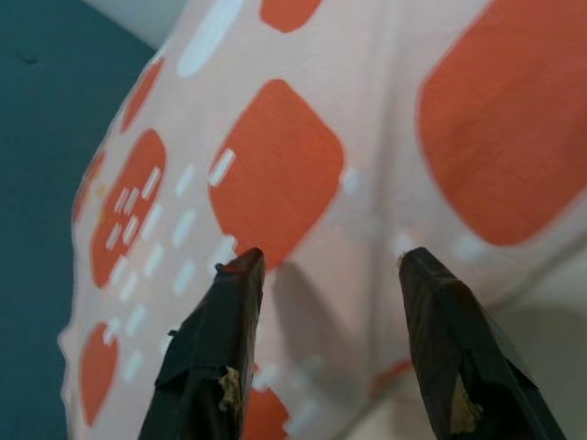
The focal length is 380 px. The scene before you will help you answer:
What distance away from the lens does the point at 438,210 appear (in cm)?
11.2

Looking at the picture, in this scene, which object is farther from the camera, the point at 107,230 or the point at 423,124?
the point at 107,230

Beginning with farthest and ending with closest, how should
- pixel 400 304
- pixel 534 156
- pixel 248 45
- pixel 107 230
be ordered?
pixel 107 230 > pixel 248 45 > pixel 400 304 > pixel 534 156

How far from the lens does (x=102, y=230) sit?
223 mm

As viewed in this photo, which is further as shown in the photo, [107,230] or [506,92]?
[107,230]

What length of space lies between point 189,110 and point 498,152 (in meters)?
0.137

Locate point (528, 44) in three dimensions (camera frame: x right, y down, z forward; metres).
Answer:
(0.062, -0.047, 0.099)

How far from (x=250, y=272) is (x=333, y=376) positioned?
0.187ft

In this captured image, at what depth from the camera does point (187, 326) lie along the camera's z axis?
0.258 ft

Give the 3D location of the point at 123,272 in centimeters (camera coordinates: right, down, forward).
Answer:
(-8.4, 2.6, 18.8)

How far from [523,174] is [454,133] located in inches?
0.83

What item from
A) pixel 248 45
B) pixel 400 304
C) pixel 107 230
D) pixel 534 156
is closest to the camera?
pixel 534 156

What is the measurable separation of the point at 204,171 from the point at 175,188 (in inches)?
0.79

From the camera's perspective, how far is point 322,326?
5.04 inches

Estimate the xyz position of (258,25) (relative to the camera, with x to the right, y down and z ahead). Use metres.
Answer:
(-0.015, -0.084, 0.162)

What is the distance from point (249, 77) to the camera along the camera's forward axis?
6.15 inches

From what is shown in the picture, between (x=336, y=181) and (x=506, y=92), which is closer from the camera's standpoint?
(x=506, y=92)

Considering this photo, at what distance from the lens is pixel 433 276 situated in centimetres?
8.6

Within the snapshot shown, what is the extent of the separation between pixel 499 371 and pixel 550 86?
7.6cm

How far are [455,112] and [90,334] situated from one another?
0.660 feet

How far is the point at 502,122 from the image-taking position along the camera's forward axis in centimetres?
10.2

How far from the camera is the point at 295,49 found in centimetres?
14.1

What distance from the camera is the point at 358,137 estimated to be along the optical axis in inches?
4.80
